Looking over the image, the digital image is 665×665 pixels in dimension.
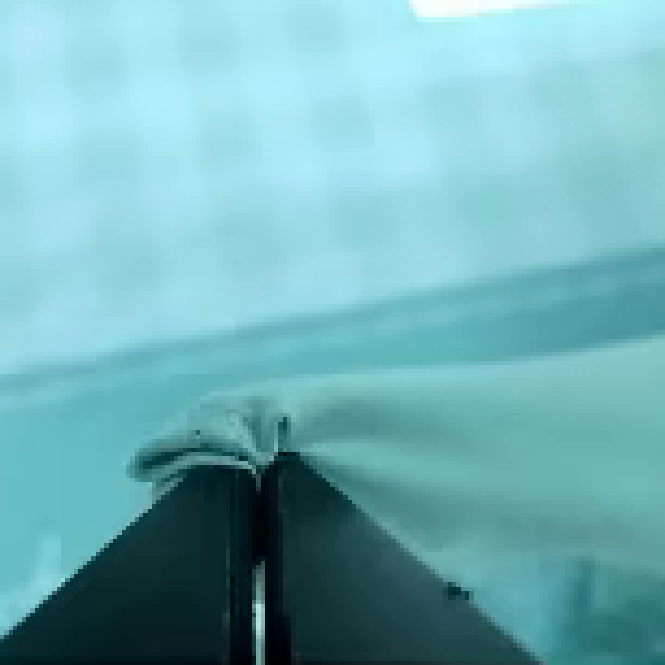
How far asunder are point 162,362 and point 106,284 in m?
0.063

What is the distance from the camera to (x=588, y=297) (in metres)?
0.672

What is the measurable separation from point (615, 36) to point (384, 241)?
0.235m

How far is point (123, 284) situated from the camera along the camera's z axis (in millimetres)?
646

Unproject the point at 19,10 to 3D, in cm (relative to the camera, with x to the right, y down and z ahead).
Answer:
(-21.8, -22.4, 71.4)

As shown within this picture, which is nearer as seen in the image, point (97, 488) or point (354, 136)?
point (97, 488)

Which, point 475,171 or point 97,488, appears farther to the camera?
point 475,171

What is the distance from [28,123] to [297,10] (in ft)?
0.670

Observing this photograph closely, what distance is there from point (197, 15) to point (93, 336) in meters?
0.248

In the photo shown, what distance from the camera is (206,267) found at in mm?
656

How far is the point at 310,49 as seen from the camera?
0.723 metres

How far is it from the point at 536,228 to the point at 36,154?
33.1cm

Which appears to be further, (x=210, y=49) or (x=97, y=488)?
(x=210, y=49)

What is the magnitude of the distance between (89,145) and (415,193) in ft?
0.713

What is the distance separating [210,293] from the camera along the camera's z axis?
2.131ft

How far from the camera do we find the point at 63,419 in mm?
610

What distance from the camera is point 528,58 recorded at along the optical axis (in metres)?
0.735

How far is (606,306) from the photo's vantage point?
67.1 centimetres

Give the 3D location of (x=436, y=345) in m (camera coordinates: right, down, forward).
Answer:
(0.064, 0.008, 0.651)

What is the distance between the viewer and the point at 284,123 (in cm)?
70.0

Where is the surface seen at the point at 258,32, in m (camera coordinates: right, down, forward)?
(-0.051, -0.210, 0.725)
